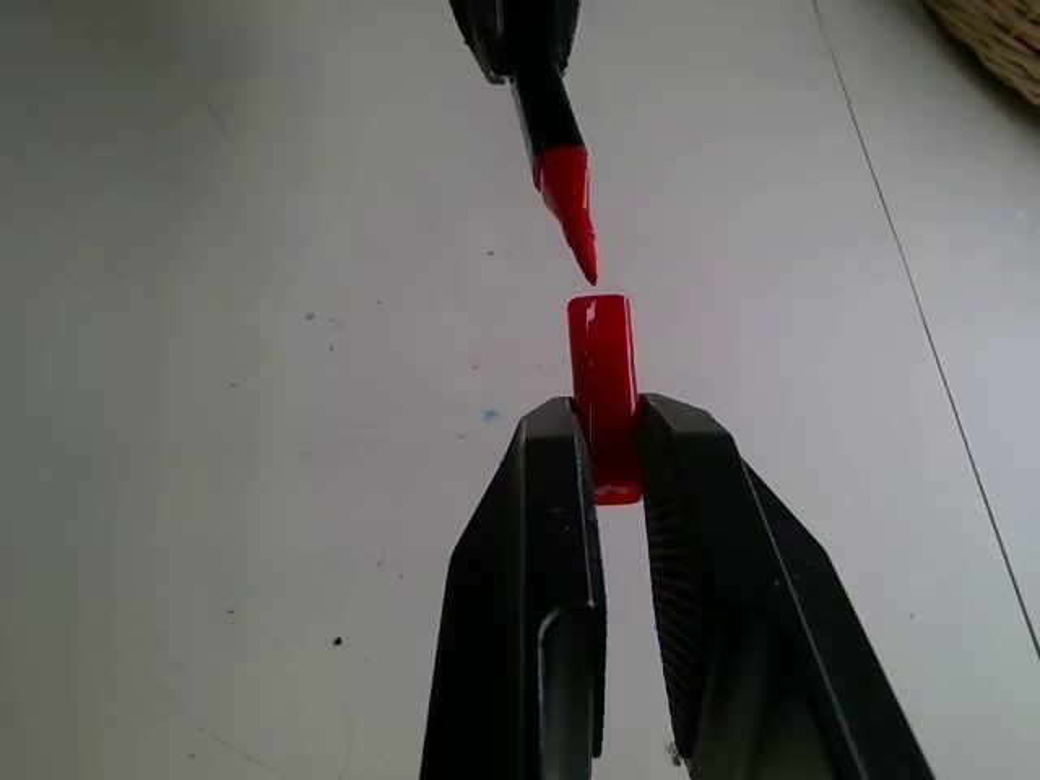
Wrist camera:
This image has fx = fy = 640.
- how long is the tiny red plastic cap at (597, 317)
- 0.033 m
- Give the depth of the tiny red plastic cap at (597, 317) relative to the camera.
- 0.104 m
